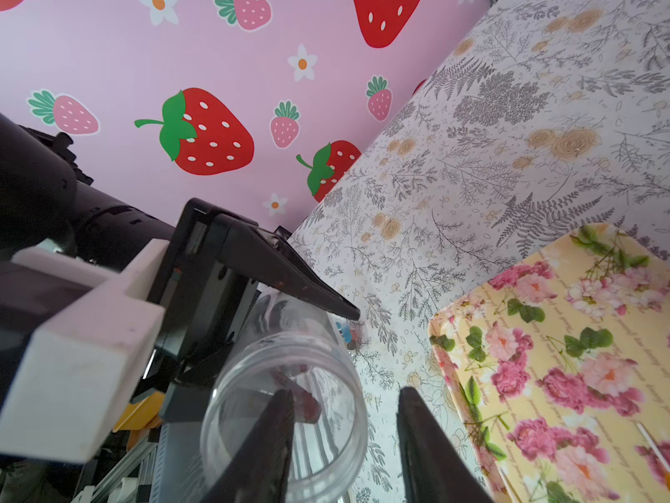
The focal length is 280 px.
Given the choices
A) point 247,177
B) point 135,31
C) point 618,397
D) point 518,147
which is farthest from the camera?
point 247,177

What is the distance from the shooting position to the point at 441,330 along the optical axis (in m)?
0.351

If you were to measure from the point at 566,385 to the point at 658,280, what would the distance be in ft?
0.375

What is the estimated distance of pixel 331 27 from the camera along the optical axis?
0.575m

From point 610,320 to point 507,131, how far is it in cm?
28.4

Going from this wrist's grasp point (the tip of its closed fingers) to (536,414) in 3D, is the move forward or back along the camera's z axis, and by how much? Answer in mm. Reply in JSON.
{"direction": "forward", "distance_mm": 159}

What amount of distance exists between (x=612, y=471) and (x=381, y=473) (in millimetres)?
215

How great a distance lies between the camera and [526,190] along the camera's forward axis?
357mm

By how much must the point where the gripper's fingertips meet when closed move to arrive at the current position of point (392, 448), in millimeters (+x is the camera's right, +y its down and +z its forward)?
(65, 168, 239)

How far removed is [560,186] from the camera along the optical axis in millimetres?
331

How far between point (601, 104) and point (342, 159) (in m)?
0.512

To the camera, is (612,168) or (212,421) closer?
(212,421)

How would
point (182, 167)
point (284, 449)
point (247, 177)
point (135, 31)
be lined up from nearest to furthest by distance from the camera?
point (284, 449) < point (135, 31) < point (182, 167) < point (247, 177)

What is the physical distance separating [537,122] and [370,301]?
34.3 cm

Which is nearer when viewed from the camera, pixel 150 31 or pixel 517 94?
pixel 517 94

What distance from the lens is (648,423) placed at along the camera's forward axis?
20.9 centimetres

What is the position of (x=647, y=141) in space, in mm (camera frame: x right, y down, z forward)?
(336, -110, 289)

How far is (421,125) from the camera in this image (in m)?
0.563

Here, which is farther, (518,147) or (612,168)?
(518,147)

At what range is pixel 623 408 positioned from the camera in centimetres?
22.1

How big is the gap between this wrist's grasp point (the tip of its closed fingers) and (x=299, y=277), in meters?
0.064

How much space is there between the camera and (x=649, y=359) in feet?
0.728

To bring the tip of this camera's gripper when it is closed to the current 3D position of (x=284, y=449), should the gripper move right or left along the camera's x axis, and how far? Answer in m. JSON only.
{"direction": "left", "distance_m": 0.018}

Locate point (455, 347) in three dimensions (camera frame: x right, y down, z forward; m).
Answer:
(0.143, 0.106, 0.331)

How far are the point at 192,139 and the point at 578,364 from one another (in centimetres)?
72.0

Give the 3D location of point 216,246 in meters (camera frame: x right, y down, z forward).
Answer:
(-0.054, -0.002, 0.131)

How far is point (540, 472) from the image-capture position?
23.8cm
